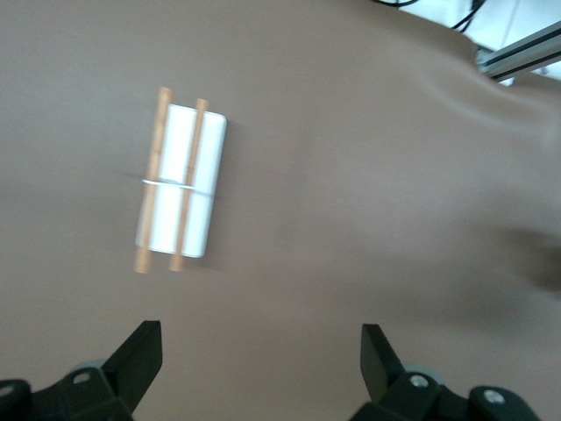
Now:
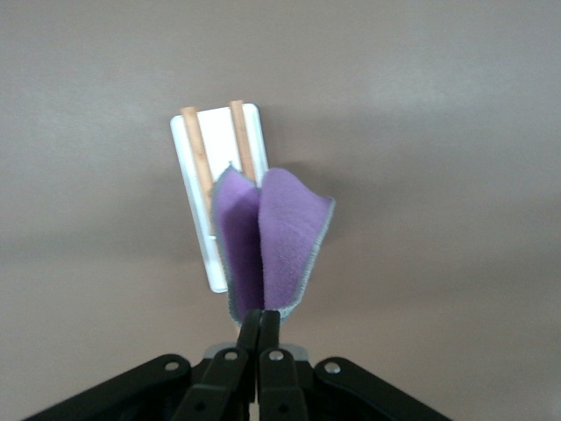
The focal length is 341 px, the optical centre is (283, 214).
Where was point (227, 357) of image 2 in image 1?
on the gripper
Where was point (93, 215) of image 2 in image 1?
[72, 150]
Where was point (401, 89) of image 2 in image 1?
[337, 148]
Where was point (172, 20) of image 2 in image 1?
[189, 41]
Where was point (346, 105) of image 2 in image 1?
[292, 144]
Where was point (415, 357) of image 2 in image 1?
[287, 378]
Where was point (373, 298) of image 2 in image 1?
[267, 307]
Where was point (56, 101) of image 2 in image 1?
[85, 61]
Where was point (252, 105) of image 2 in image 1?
[222, 117]
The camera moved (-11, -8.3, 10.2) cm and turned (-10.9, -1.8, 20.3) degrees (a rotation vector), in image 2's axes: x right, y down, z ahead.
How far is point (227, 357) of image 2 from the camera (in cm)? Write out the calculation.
In image 1: it moves with the camera, so can't triangulate
Depth by eye ≈ 11.7 cm
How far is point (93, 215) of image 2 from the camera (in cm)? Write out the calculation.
In image 1: (72, 150)
Lens distortion: small
Without the rotation = (72, 150) rotated by (10.9, 1.8, -20.3) degrees = (59, 162)
Parallax in y = 162 − 215 = -53 px
Pixels from centre = 162 − 214 = -52 px
Depth = (focal length × move down − pixels from centre × move ahead) / parallax = (341 × (-8.3) − (-52) × 10.2) / (-53) = (-2830.3 − (-530.4)) / (-53) = -2299.9 / (-53) = 43.4 cm
